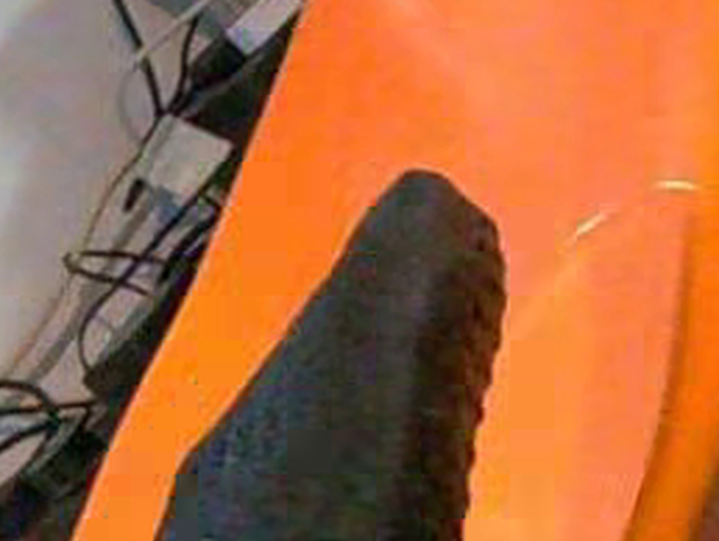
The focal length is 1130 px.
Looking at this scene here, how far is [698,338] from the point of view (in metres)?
0.081

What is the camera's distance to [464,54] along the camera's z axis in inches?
8.89

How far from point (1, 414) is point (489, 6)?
600 millimetres

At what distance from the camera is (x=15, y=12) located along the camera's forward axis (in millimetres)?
827

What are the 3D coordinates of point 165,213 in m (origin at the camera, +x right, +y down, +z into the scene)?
(-0.133, -0.041, 0.813)

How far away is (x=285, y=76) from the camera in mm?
283

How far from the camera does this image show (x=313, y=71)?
27.3 cm

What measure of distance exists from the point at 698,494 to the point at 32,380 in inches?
28.86

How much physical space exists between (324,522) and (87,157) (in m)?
0.798

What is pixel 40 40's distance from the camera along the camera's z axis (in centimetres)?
83.0

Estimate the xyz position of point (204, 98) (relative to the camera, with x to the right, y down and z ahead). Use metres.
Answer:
(-0.096, -0.108, 0.719)

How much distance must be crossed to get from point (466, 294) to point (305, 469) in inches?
0.92

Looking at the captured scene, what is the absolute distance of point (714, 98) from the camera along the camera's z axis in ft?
0.276

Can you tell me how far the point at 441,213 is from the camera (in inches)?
3.69

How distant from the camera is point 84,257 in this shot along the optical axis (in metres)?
0.812

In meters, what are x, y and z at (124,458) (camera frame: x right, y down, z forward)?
(-0.052, 0.042, 0.271)
